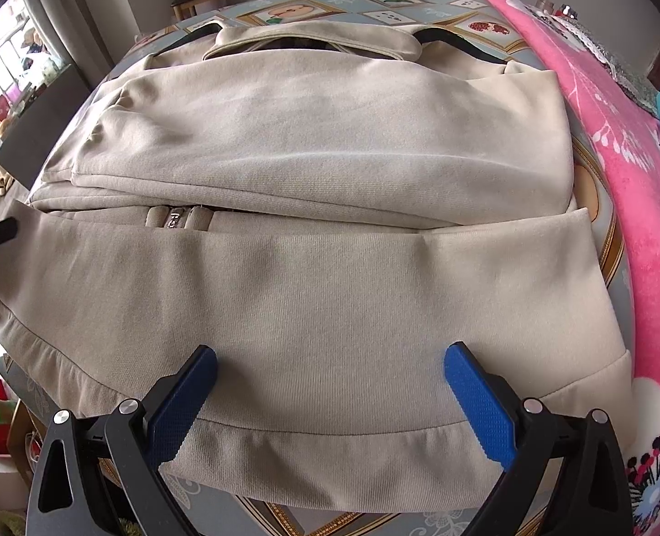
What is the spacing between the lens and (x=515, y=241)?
11.0cm

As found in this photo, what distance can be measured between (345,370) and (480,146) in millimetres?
149

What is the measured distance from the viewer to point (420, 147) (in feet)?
0.46

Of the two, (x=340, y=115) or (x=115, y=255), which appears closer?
(x=115, y=255)

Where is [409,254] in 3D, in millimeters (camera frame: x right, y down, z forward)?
(34, -6, 119)

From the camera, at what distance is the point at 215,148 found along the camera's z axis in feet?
0.48

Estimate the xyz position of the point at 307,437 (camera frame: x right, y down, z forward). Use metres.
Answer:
(-0.008, 0.065, 0.094)

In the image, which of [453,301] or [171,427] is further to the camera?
[453,301]

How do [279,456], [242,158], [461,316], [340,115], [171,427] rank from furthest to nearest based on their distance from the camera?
[340,115], [242,158], [461,316], [279,456], [171,427]

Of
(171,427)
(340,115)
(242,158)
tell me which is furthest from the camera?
(340,115)

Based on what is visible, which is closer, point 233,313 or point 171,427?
point 171,427

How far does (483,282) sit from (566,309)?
5.1cm

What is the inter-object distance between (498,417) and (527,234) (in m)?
0.09

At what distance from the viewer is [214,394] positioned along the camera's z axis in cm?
9.9

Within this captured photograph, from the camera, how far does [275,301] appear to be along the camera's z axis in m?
0.12

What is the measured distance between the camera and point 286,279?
118 mm

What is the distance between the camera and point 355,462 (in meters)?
0.09

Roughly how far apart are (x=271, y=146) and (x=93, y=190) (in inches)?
5.46

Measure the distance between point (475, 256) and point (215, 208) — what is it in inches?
5.09

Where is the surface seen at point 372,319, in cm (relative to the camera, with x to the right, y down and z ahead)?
(1.7, 2.1, 11.2)

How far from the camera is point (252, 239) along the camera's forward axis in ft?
0.41

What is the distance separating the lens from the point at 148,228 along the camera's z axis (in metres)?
0.13

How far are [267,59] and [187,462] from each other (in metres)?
0.27
